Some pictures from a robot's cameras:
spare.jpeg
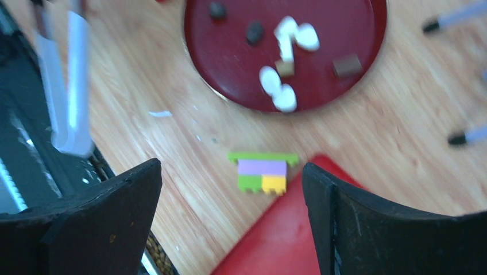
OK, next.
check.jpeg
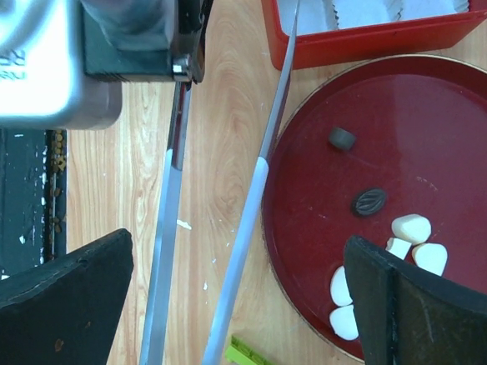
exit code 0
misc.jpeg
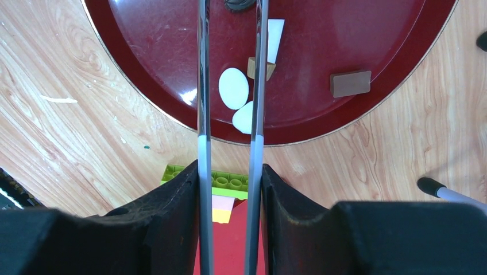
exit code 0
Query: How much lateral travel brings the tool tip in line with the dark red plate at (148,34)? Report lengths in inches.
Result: Left 3.0in
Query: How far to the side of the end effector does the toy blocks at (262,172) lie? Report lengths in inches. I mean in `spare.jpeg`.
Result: Right 1.4in
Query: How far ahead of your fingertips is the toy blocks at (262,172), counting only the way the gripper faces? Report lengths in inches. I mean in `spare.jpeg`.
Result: 3.7in
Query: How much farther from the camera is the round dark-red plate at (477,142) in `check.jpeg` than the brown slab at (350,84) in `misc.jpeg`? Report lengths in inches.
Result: 5.1in
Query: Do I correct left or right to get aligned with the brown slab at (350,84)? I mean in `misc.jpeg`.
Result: Right
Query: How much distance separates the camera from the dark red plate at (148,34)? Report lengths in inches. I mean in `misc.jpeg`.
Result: 8.6in
